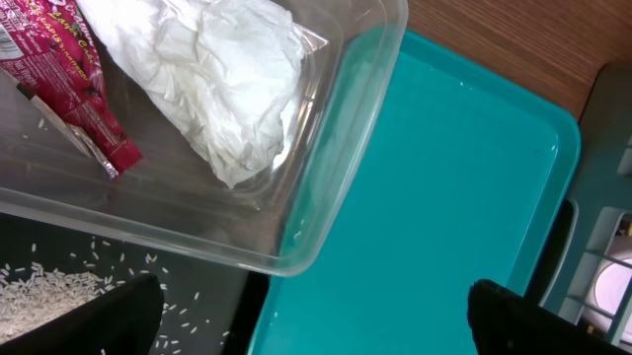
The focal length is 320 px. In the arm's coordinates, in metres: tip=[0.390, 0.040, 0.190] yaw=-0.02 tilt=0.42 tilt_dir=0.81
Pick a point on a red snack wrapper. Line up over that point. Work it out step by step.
Red snack wrapper: at (49, 57)
Where the gripper would land: (252, 184)
Error right in the picture ≈ -0.124 m
Error up in the picture ≈ 0.089 m
Picture right, in the arm's axes = (cos(yaw), sin(yaw)) = (cos(-0.02), sin(-0.02)) = (1.000, -0.020)
Picture up, in the arm's axes = (-sin(yaw), cos(yaw)) = (0.020, 1.000)
Move = error right * picture right + error up * picture up = -0.124 * (1.000, -0.020) + 0.089 * (0.020, 1.000) = (-0.122, 0.091) m
New position = tip + move = (0.390, 0.040) + (-0.122, 0.091) = (0.268, 0.131) m
Length of the move = sqrt((-0.122)^2 + 0.091^2) = 0.152 m
Lined up before moving (within 0.02 m)? 0.152 >= 0.02, so no
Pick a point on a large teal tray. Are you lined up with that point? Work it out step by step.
Large teal tray: at (441, 226)
Where the gripper would land: (252, 184)
Error right in the picture ≈ 0.199 m
Error up in the picture ≈ -0.054 m
Picture right, in the arm's axes = (cos(yaw), sin(yaw)) = (cos(-0.02), sin(-0.02)) = (1.000, -0.020)
Picture up, in the arm's axes = (-sin(yaw), cos(yaw)) = (0.020, 1.000)
Move = error right * picture right + error up * picture up = 0.199 * (1.000, -0.020) + (-0.054) * (0.020, 1.000) = (0.198, -0.058) m
New position = tip + move = (0.390, 0.040) + (0.198, -0.058) = (0.588, -0.018) m
Length of the move = sqrt(0.198^2 + (-0.058)^2) = 0.206 m
Lined up (within 0.02 m)? 0.206 >= 0.02, so no
